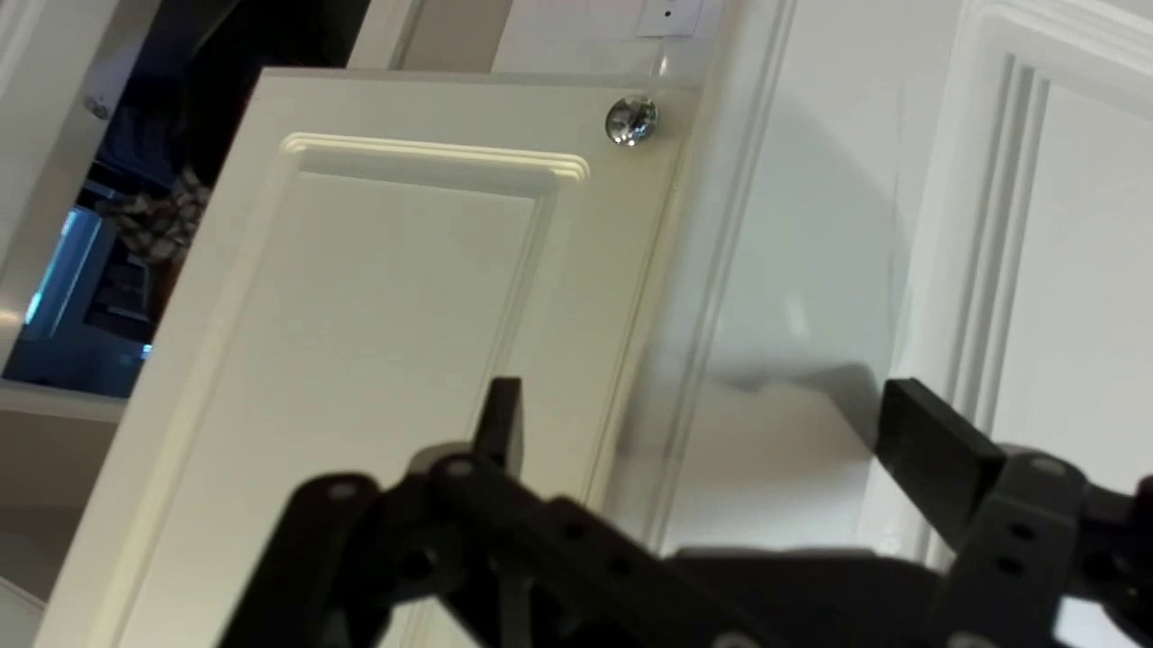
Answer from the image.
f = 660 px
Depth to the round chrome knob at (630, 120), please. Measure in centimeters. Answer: 37.1 cm
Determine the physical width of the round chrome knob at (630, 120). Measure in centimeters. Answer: 3.1 cm
